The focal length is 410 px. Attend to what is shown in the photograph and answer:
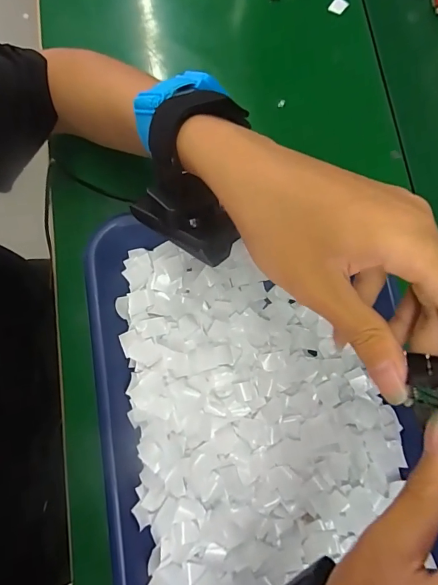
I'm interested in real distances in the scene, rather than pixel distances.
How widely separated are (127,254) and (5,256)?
0.096m

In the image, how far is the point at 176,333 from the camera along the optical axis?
35.0cm

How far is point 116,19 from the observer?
42.1 cm

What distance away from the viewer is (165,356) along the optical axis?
34.2 cm

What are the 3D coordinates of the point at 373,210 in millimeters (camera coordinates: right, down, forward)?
(62, -33, 160)

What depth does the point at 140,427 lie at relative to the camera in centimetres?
33.9

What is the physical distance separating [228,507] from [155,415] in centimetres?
9.0

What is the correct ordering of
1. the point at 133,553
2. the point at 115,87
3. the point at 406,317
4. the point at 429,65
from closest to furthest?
the point at 406,317
the point at 115,87
the point at 133,553
the point at 429,65

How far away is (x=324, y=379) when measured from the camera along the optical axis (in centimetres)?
34.3

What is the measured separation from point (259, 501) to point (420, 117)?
0.396 meters

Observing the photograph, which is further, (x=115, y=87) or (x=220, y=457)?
(x=220, y=457)

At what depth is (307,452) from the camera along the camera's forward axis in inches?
13.01

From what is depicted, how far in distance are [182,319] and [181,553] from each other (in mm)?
179

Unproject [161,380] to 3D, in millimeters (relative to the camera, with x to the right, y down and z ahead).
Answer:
(-47, 71, 340)

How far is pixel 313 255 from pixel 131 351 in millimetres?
208

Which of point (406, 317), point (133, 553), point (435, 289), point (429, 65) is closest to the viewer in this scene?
point (435, 289)

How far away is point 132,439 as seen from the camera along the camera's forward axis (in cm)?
33.2

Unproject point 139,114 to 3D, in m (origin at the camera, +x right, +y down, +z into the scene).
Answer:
(-0.046, -0.103, 0.230)

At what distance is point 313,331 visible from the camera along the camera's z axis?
0.352m

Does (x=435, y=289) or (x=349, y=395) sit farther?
(x=349, y=395)

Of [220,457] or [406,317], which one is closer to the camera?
[406,317]

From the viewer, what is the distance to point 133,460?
0.328m

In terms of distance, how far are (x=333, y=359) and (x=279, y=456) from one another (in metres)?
0.090
